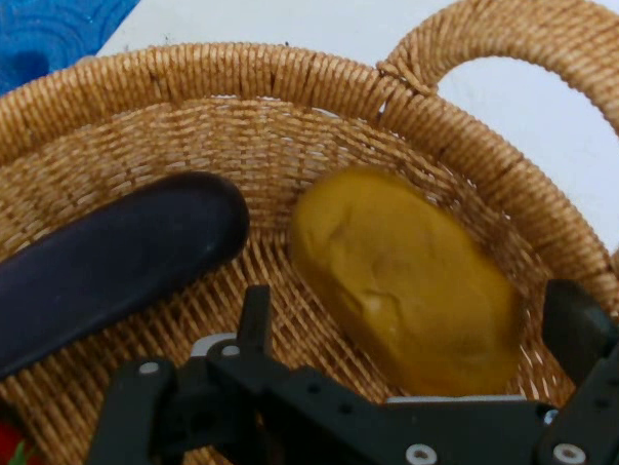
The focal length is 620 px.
[INFO] the surface at (x=173, y=330) observed depth (cm): 24.6
[INFO] the surface at (x=153, y=282) depth value (cm): 21.9
[INFO] measured depth of the surface at (x=508, y=71) (cm): 30.9
[INFO] nearer to lens (the surface at (x=402, y=442) / the surface at (x=389, y=269)): surface at (x=402, y=442)
